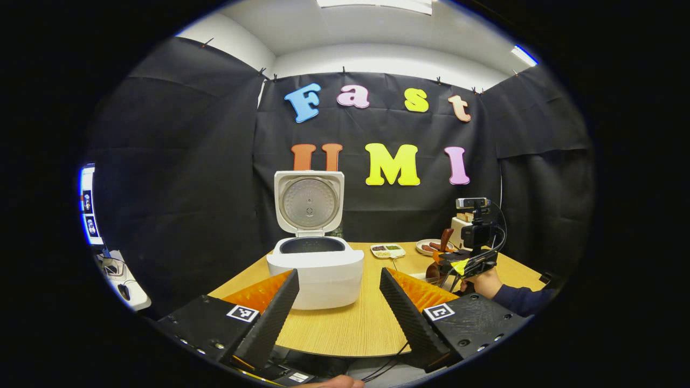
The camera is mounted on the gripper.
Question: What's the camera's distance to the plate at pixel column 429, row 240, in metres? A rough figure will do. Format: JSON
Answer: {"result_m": 0.80}

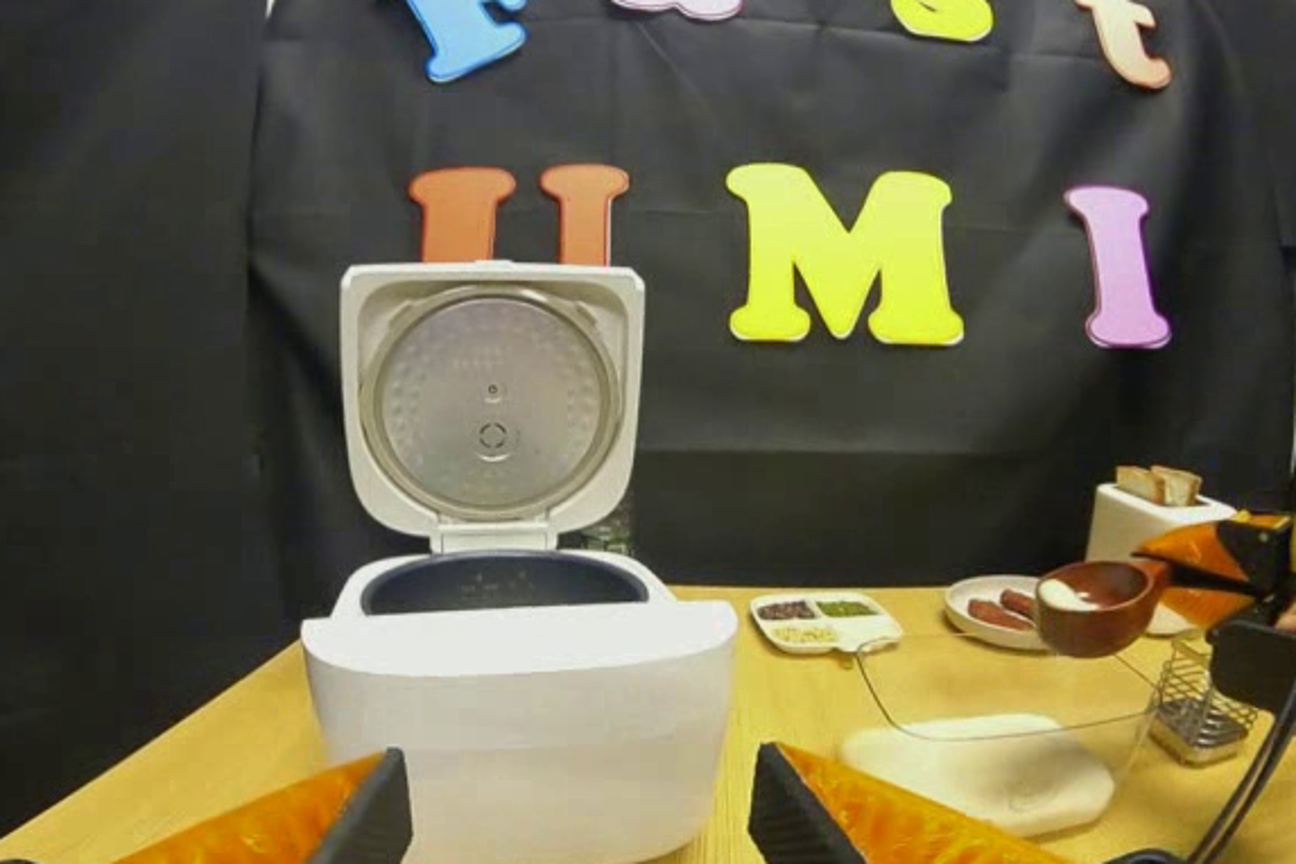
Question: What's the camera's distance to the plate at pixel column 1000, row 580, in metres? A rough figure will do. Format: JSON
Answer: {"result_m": 0.79}

